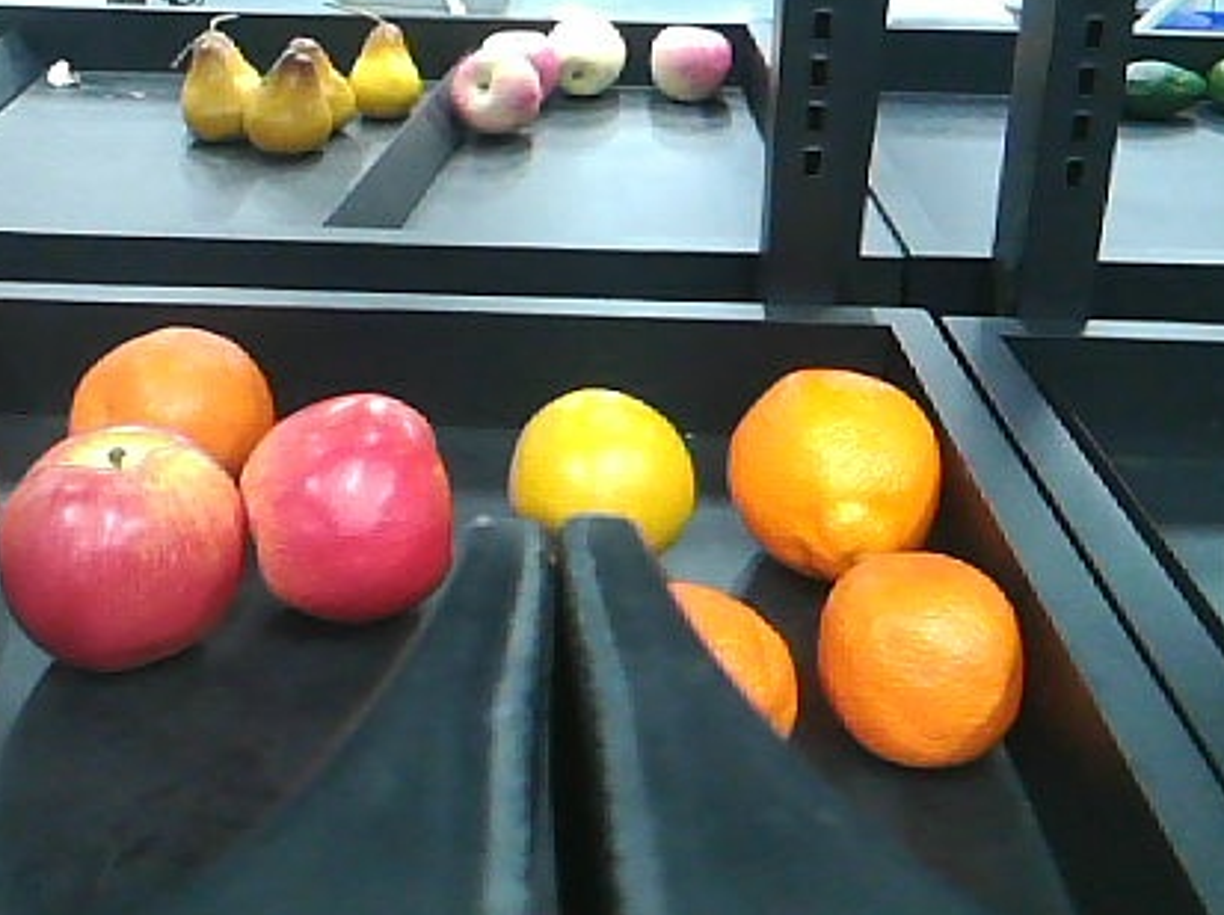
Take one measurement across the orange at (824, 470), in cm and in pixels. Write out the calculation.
Real span: about 9.4 cm
Opposite edges: (737, 505), (933, 428)
Span in pixels = sqrt((933 - 737)^2 + (505 - 428)^2) = 211 px
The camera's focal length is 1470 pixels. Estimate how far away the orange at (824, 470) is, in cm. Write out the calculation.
Depth = focal length * real span / span in pixels = 1470 * 9.4 / 211 = 65.5 cm
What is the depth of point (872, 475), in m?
0.63
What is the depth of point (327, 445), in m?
0.60
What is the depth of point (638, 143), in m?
1.35
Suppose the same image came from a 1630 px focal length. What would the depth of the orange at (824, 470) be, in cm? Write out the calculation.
Depth = focal length * real span / span in pixels = 1630 * 9.4 / 211 = 72.6 cm
